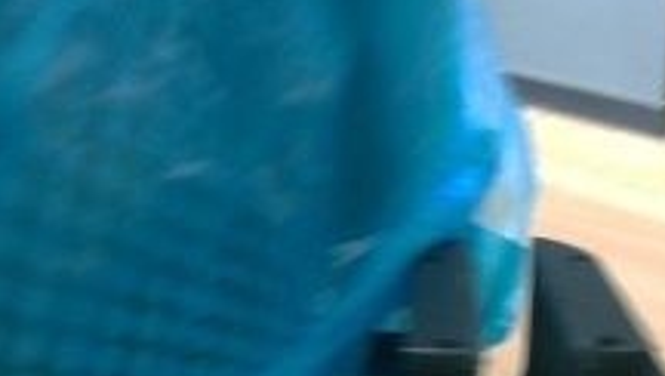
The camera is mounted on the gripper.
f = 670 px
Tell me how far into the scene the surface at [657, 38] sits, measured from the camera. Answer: ~1.43 metres.
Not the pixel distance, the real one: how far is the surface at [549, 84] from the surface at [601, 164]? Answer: ~1.36 metres.
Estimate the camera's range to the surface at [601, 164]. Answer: ~0.43 metres.
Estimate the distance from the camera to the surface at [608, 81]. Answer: ~1.58 metres.
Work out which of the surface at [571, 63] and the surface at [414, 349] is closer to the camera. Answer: The surface at [414, 349].
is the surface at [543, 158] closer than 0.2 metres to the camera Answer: No.
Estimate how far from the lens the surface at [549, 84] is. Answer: ~1.71 metres.
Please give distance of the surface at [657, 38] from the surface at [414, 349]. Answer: ~1.58 metres.
